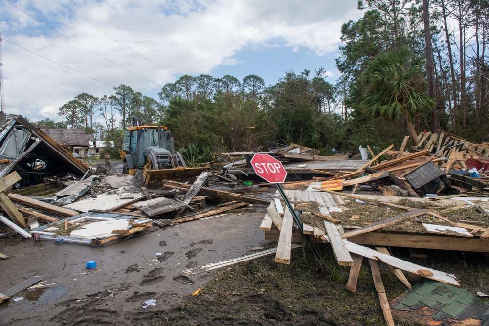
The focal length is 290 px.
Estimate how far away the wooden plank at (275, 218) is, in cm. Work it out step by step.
Endpoints: (266, 207), (280, 229)
Actual span ≈ 41.4 cm
Apparent span = √((280 − 266)² + (229 − 207)²) = 26 px
Distance from the camera = focal length × actual span ÷ apparent span = 290 × 41.4 ÷ 26 = 461.8 cm
